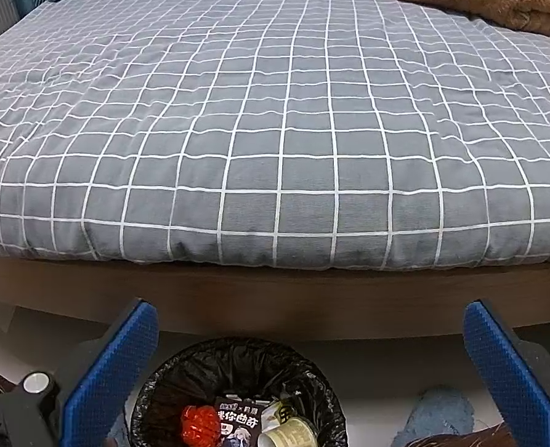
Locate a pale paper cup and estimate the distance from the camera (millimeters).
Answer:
(290, 442), 491 millimeters

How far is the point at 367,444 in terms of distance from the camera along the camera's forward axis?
0.616m

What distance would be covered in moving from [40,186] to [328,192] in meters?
0.310

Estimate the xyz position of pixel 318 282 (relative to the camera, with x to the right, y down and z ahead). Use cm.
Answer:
(4.5, 6.2, 39.2)

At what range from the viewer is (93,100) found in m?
0.456

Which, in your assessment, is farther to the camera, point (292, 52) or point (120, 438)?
point (120, 438)

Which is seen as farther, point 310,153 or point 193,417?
point 193,417

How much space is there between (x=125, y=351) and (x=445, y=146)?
351 millimetres

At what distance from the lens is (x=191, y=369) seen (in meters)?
0.529

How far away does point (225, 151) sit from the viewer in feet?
1.180

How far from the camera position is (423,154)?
1.126 ft

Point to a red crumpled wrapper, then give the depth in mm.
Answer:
(201, 426), 526 mm

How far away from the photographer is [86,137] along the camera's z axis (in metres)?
0.392

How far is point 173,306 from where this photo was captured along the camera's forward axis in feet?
1.523

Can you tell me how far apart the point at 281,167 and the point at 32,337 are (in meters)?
0.899

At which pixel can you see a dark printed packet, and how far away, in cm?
(234, 442), 53.8 cm

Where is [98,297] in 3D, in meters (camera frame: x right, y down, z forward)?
(-0.246, 0.104, 0.479)

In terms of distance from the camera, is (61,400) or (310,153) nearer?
(61,400)

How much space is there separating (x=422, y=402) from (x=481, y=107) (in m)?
0.534

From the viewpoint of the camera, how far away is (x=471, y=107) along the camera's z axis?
406 millimetres
